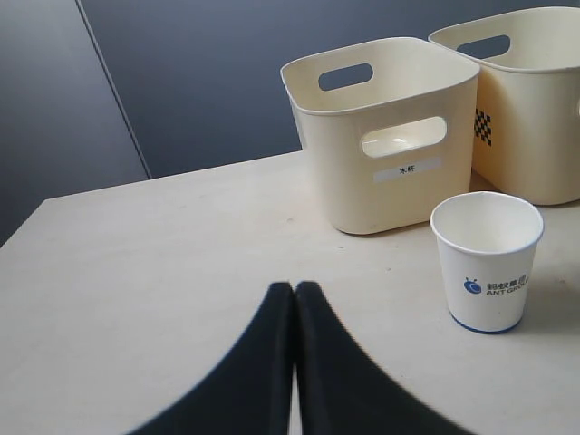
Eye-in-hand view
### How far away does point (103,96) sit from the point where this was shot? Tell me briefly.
Around 103.4 cm.

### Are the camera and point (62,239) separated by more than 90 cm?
no

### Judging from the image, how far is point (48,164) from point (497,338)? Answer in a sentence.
My estimate is 105.4 cm.

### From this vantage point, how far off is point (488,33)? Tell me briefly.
63.3 cm or so.

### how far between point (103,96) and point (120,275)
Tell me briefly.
Somewhere around 64.5 cm.

